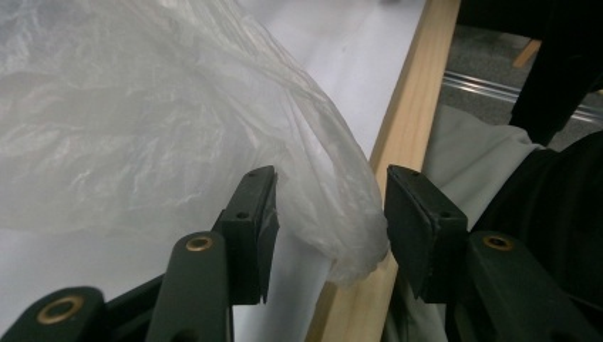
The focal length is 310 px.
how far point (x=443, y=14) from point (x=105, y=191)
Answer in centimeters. 26.1cm
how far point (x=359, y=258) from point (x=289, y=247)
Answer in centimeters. 2.6cm
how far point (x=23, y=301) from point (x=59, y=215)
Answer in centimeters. 2.9cm
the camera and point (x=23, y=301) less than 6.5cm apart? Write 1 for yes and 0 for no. 0
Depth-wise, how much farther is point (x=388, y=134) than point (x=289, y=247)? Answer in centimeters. 6.9cm
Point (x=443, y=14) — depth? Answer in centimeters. 24.3cm
